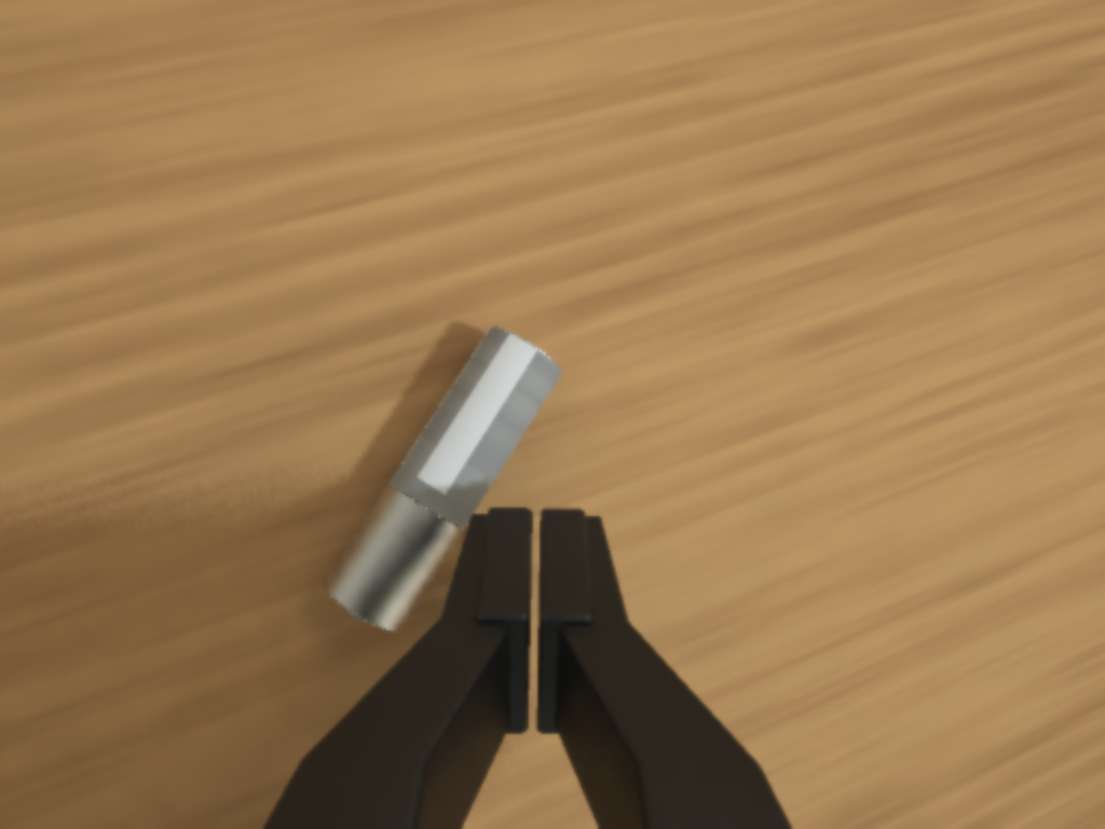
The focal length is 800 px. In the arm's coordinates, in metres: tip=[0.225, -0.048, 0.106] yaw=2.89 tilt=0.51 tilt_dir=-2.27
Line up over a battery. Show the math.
Battery: at (443, 480)
Where the gripper would land: (505, 536)
Error right in the image ≈ -0.012 m
Error up in the image ≈ 0.011 m
Image right, in the arm's axes = (cos(yaw), sin(yaw)) = (cos(2.89), sin(2.89)) = (-0.969, 0.249)
Image up, in the arm's axes = (-sin(yaw), cos(yaw)) = (-0.249, -0.969)
Move = error right × image right + error up × image up = -0.012 × (-0.969, 0.249) + 0.011 × (-0.249, -0.969) = (0.009, -0.014) m
New position = tip + move = (0.225, -0.048) + (0.009, -0.014) = (0.234, -0.062) m
Length of the move = √(0.009² + (-0.014)²) = 0.017 m
Already lined up (within 0.02 m)? 0.017 < 0.02, so yes
